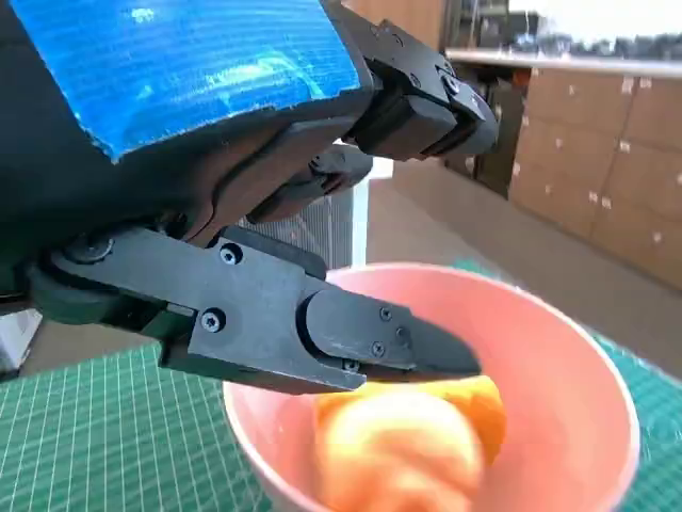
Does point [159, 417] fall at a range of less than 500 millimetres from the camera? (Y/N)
Y
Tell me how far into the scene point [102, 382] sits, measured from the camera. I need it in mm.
334
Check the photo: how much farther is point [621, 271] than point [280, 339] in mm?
1812
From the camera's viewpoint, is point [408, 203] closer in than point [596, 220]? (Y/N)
N
